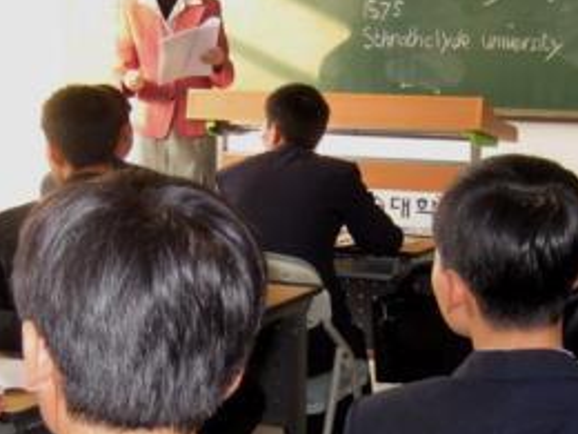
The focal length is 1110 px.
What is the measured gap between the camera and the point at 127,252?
930 millimetres

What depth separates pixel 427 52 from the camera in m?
5.16

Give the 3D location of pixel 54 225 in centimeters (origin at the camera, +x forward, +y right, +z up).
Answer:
(96, -20, -1)

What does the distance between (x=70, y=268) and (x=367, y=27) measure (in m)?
4.43

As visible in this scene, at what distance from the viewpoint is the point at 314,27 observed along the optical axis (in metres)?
5.32

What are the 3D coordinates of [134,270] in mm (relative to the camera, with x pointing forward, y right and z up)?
(926, -129, -44)

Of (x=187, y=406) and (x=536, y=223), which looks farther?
(x=536, y=223)

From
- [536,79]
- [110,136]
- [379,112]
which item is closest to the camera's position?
[110,136]

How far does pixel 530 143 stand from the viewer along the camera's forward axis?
5.10m

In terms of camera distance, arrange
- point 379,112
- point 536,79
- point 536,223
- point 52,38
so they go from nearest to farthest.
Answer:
point 536,223 → point 379,112 → point 536,79 → point 52,38

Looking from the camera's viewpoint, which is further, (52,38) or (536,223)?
(52,38)

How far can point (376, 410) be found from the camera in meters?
1.39

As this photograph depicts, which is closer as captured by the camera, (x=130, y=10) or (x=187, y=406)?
(x=187, y=406)

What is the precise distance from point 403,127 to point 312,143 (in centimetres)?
50

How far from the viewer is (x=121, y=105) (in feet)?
10.0

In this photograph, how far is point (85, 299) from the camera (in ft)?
3.05

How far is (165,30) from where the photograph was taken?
4.46 metres

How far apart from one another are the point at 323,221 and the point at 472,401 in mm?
1925

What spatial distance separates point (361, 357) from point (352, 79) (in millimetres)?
2269

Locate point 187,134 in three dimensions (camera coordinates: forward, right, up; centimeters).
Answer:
(444, -41, 33)

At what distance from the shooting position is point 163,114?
4.43 meters

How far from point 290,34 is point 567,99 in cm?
135

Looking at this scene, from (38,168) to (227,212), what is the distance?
5.49 m
